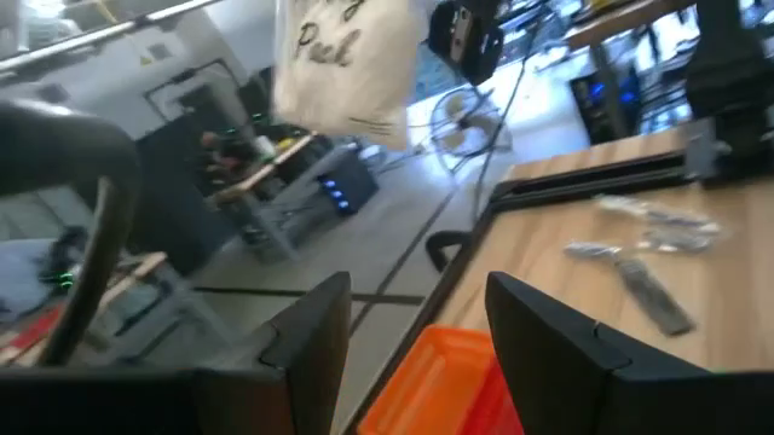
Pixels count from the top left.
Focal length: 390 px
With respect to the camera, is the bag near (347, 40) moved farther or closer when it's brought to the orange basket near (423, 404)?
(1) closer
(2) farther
(2)
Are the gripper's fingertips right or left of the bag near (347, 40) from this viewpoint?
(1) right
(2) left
(1)
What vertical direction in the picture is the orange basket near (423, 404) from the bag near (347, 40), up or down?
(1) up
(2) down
(2)
